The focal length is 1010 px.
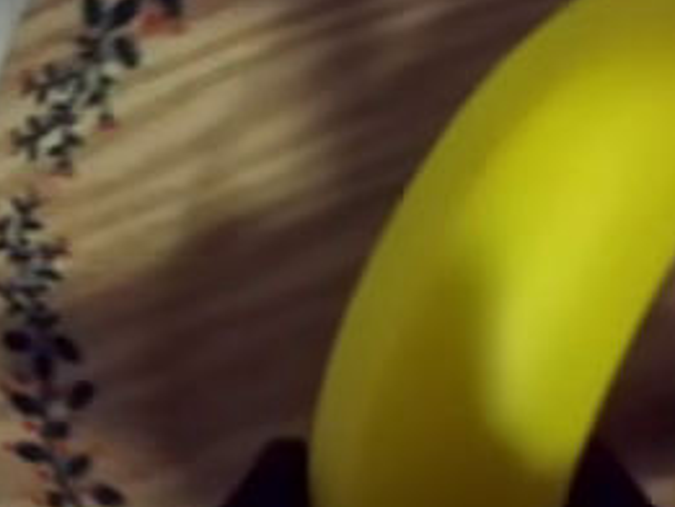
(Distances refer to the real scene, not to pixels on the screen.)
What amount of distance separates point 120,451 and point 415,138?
0.294 feet

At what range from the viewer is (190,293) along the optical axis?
19.8 cm

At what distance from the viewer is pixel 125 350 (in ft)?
0.665

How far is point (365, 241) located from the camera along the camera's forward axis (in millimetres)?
190

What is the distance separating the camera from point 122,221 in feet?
0.649

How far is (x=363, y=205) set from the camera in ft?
0.619

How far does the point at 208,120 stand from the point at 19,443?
0.272ft

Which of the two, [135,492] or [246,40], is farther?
[135,492]

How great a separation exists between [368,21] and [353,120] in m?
0.019

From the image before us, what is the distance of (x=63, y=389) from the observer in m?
0.207

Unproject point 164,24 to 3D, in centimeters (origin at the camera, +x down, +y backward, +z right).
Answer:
(-4.4, -18.9, -3.4)

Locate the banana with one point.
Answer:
[546, 288]

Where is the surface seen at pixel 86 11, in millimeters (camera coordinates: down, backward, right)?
(-47, -192, -50)

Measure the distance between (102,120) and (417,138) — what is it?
2.47 inches

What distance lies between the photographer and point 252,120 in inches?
7.49

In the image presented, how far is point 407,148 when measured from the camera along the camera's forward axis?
18.5 centimetres
